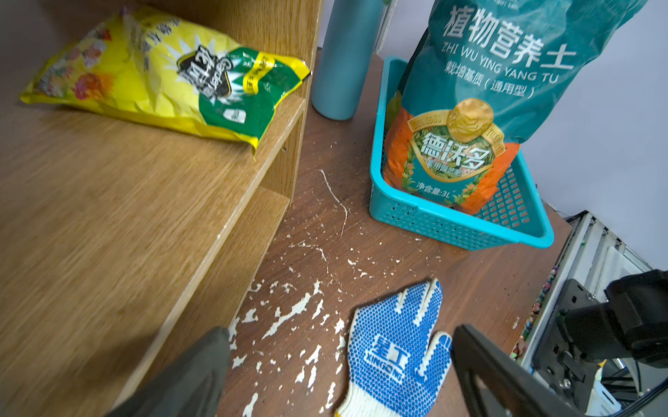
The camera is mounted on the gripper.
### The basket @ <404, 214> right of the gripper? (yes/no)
Yes

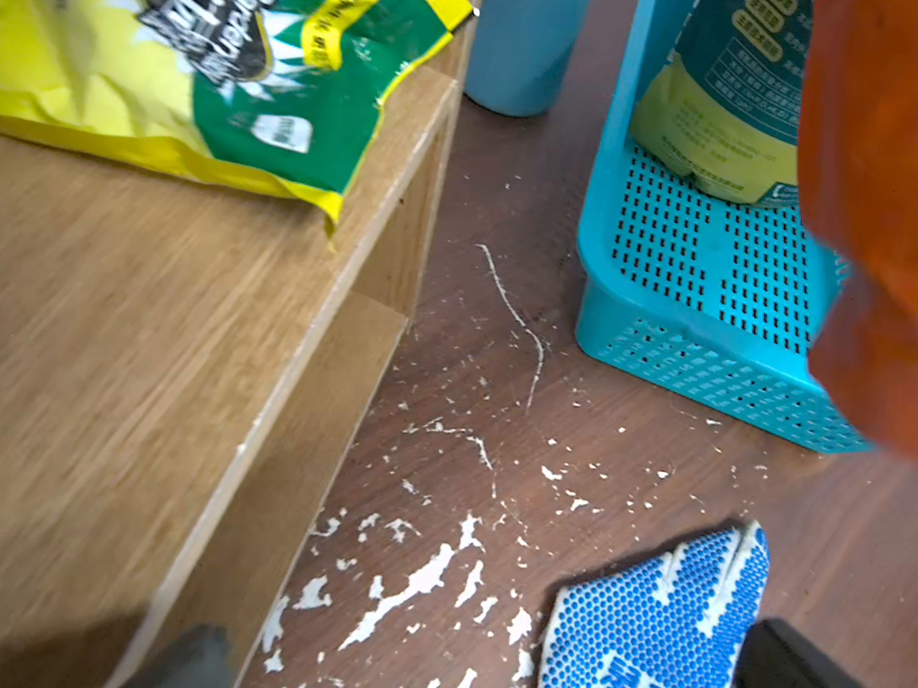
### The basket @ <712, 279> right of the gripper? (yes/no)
Yes

